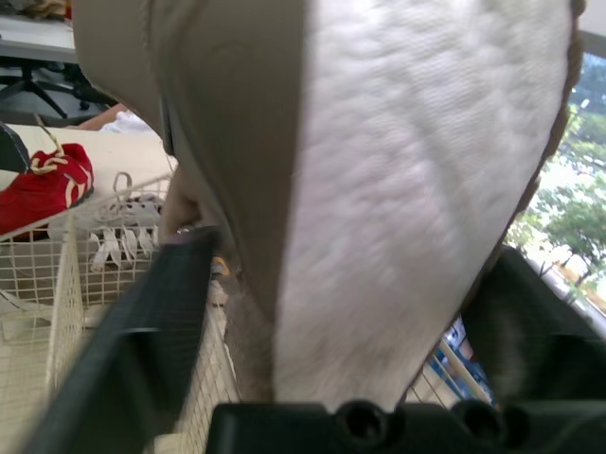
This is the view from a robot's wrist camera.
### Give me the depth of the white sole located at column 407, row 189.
about 6.8 centimeters

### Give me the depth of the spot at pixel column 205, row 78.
about 6.9 centimeters

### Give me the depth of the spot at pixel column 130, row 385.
about 6.5 centimeters

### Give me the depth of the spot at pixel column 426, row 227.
about 6.9 centimeters

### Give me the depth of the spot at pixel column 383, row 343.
about 8.1 centimeters

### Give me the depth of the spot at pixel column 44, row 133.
about 63.5 centimeters

